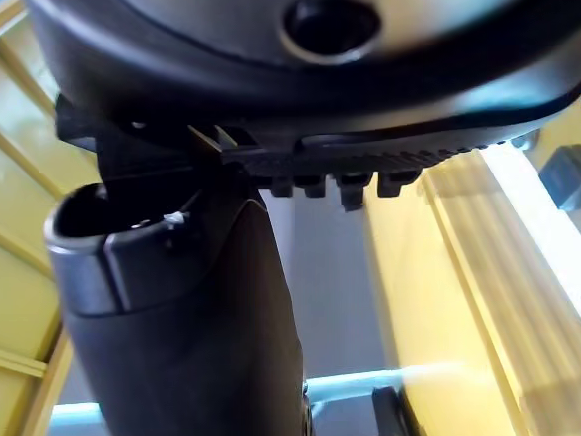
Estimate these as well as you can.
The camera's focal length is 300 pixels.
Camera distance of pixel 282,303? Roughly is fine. 8cm
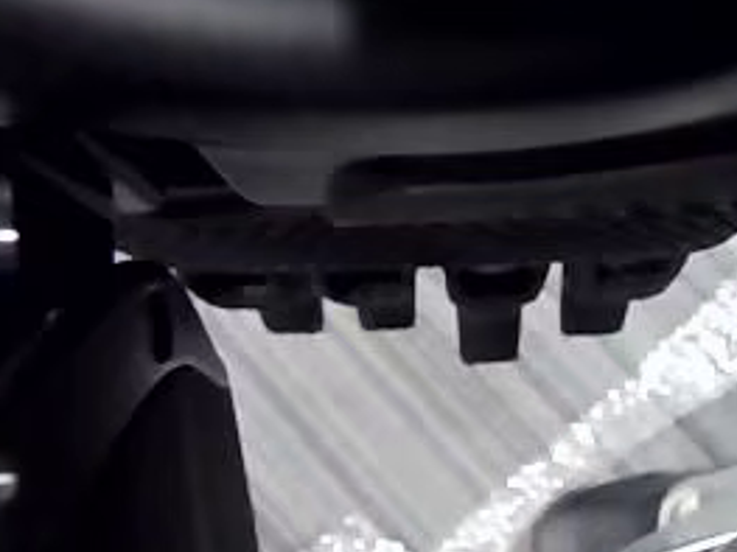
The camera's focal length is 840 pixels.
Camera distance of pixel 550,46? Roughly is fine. 5cm
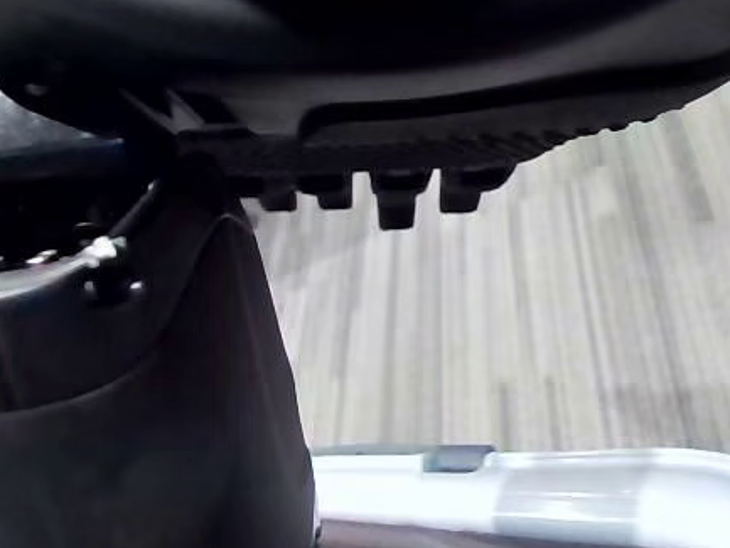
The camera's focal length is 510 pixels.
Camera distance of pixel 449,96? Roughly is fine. 6cm
